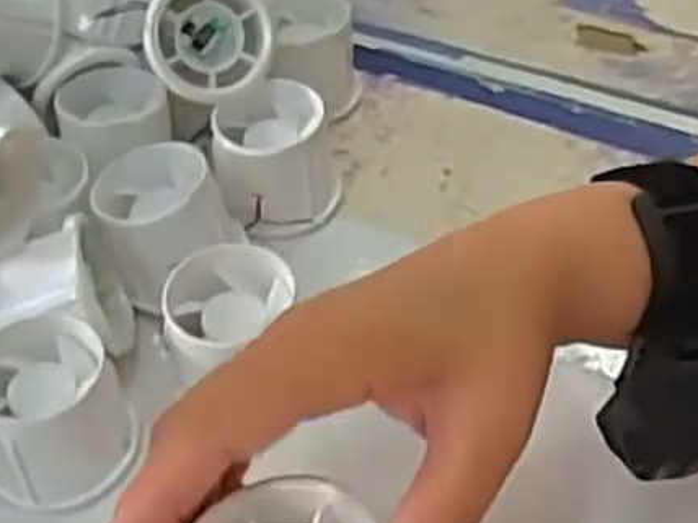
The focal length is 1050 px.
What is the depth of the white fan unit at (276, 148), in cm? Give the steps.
Endpoints: (276, 78), (276, 237)
Actual size ≈ 7.3 cm
Size in the image = 237 - 78 = 159 px
Distance = focal length * actual size / size in the image = 1050 * 7.3 / 159 = 48.2 cm
